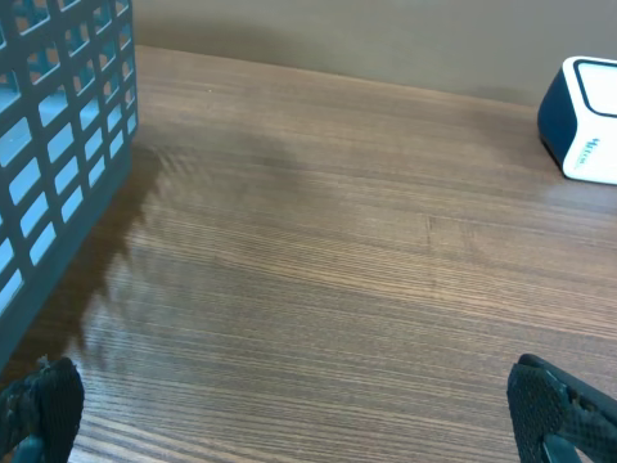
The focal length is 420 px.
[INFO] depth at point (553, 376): 8.2 centimetres.
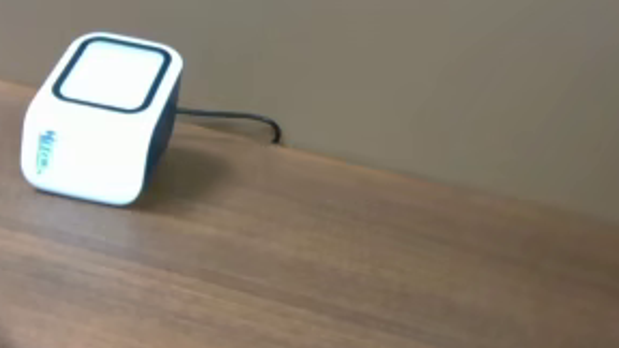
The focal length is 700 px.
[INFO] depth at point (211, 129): 64.5 centimetres.
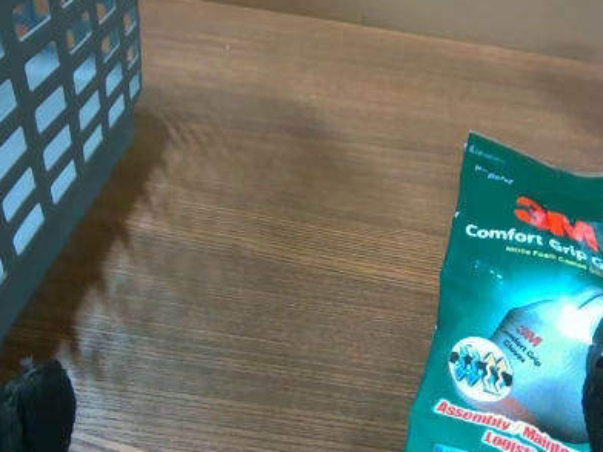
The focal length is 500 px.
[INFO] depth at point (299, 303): 28.9 centimetres.
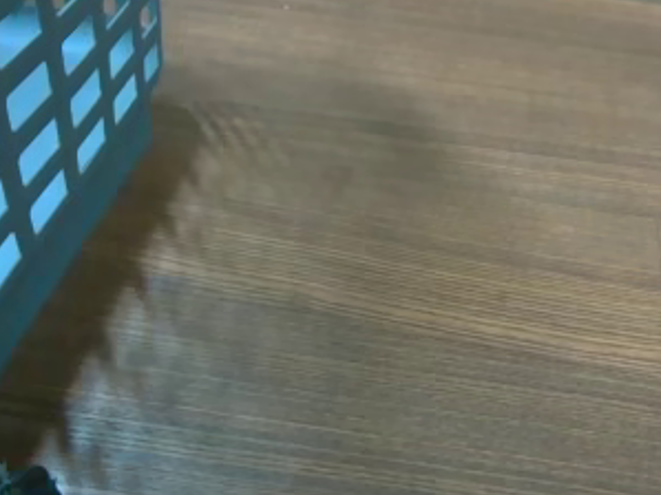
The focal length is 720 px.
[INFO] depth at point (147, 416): 27.6 centimetres.
